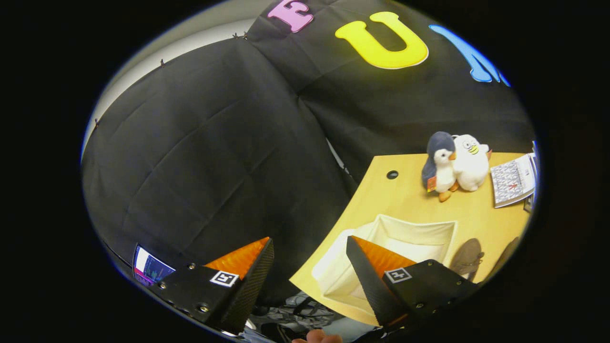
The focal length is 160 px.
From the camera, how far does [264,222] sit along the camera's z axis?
778mm

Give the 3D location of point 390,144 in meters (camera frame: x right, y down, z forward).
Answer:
(0.407, -0.196, 0.706)

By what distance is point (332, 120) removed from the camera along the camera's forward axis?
0.84 m

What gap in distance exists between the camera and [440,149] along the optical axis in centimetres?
30.5

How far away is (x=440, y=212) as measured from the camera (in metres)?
0.35

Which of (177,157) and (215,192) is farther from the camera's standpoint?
(215,192)

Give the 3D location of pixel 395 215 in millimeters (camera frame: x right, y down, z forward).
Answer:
(288, 144, 459)

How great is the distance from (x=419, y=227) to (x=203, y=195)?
0.77 m

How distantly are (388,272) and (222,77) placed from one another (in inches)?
36.52

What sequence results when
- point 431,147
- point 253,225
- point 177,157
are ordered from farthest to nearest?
1. point 253,225
2. point 177,157
3. point 431,147

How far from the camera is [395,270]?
6.6cm

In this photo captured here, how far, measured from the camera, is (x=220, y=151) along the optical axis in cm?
61.5

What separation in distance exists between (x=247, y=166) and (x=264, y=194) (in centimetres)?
18.8

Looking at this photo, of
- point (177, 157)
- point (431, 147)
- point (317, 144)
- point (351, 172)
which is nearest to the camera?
point (431, 147)

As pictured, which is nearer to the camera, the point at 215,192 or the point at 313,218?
the point at 215,192

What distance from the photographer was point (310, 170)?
0.95m

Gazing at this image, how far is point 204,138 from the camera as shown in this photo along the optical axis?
0.56 m

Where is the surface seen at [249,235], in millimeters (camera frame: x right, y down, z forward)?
(-318, 343, 724)

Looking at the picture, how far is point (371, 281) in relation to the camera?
7.2 centimetres

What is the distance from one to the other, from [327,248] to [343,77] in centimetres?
81.4

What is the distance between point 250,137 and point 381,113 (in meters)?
0.63

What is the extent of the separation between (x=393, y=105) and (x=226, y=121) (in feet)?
2.43

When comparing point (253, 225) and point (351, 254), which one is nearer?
point (351, 254)
